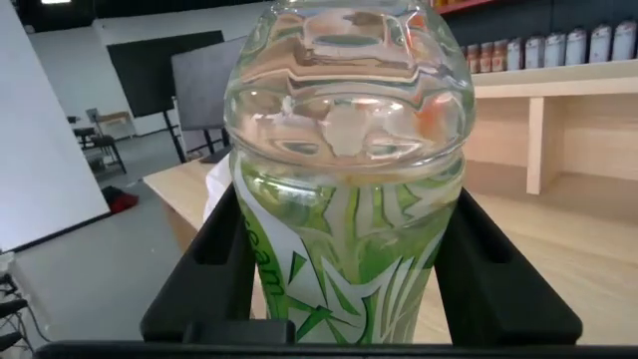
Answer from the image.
Prompt: What is the distance between the camera and the surface at (583, 51)?
Response: About 1664 millimeters from the camera.

Prompt: How far away does the surface at (593, 153) sit from the point where this was shot?
Response: 515 millimeters from the camera.

Prompt: Would you say the surface at (556, 19) or the surface at (511, 110) is farther from the camera?
Response: It would be the surface at (556, 19).

Prompt: Estimate the distance between the camera and the surface at (622, 332).
Response: Depth: 284 millimeters.

Prompt: what depth is the surface at (513, 115) at
Response: Looks like 604 millimeters.

Prompt: how far away is the surface at (576, 41) from the camera in this shot
Response: I'd say 1650 millimeters.

Prompt: how far is the surface at (593, 153) from the surface at (576, 41) in real life
Response: Roughly 1567 millimeters in a straight line.

Prompt: Say how far the surface at (513, 115) is from the surface at (622, 332).
Response: 418 millimeters

